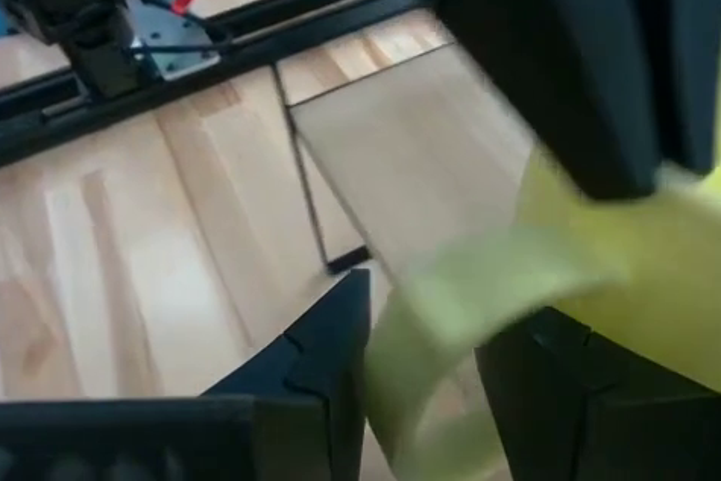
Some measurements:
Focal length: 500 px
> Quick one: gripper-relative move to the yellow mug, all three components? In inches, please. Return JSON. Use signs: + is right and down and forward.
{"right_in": 1.3, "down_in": -0.9, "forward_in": -1.5}
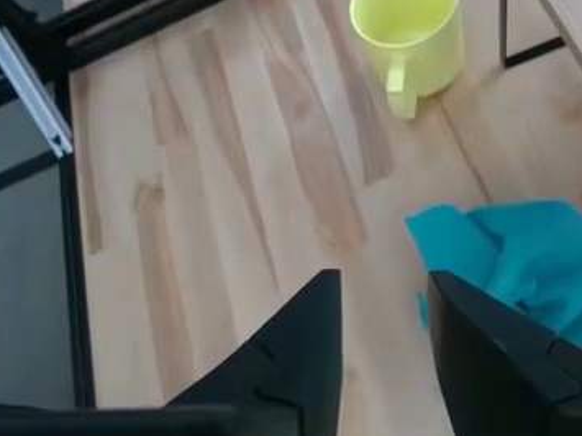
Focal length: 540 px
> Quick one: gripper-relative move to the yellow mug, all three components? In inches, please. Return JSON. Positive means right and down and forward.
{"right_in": 1.5, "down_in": -1.7, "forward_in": 15.2}
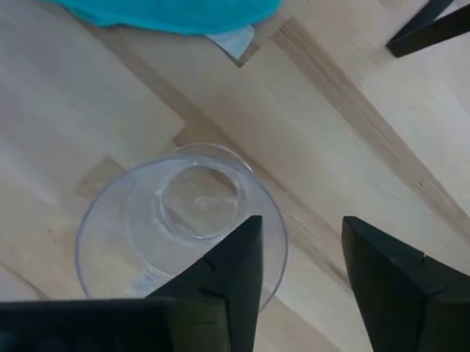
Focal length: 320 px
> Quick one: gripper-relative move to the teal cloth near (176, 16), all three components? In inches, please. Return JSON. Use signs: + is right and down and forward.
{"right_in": -2.5, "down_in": -2.9, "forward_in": 3.2}
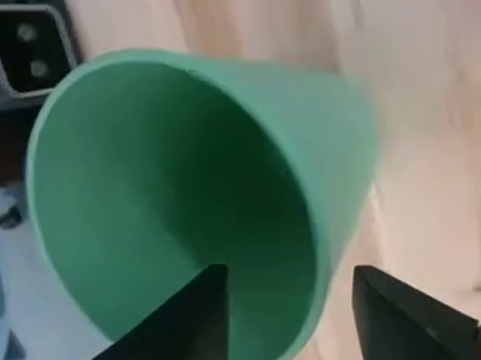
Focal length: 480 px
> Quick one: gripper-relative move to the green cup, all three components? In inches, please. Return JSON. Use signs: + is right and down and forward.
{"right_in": -1.2, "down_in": -0.4, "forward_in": 2.8}
